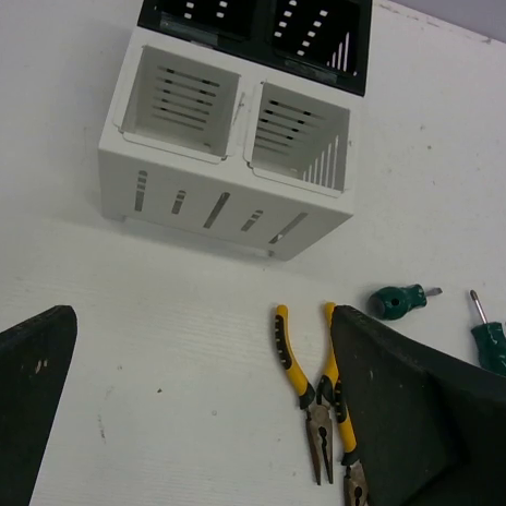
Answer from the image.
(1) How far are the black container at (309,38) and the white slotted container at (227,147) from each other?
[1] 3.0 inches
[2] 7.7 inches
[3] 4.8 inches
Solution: 2
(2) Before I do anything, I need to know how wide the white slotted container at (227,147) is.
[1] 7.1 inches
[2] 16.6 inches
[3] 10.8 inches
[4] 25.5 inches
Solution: 1
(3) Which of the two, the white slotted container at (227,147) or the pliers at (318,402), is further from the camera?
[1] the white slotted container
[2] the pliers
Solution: 2
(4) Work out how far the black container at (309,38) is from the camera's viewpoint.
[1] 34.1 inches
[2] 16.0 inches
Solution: 2
